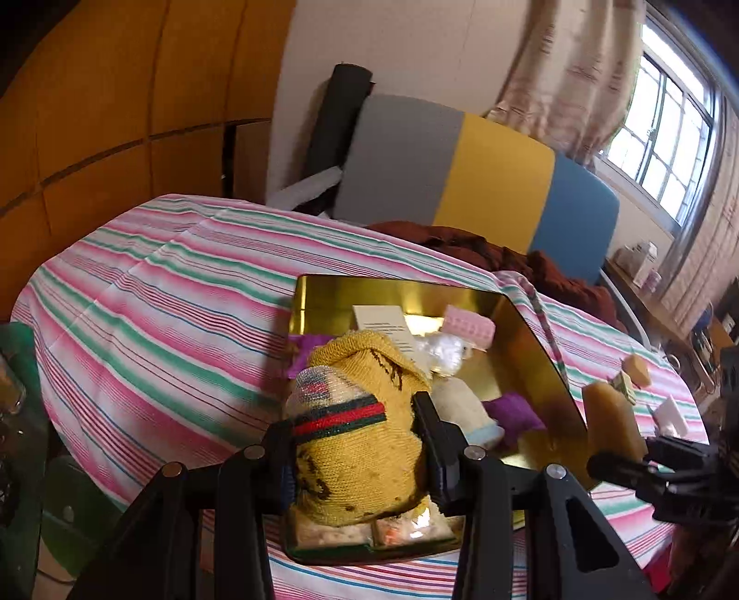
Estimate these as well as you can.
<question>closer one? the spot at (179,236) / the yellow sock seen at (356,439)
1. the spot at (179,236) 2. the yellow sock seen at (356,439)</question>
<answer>2.</answer>
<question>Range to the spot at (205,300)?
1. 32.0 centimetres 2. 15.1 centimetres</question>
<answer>1.</answer>
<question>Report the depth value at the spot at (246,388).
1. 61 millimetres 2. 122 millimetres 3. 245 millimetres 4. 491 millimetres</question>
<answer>3.</answer>
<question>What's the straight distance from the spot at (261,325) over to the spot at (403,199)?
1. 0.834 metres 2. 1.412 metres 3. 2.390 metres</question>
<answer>1.</answer>
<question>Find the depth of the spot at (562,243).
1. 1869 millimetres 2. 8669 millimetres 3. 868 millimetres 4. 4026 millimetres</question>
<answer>3.</answer>
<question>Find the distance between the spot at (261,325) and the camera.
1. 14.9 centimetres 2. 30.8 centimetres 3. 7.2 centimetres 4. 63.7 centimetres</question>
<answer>2.</answer>
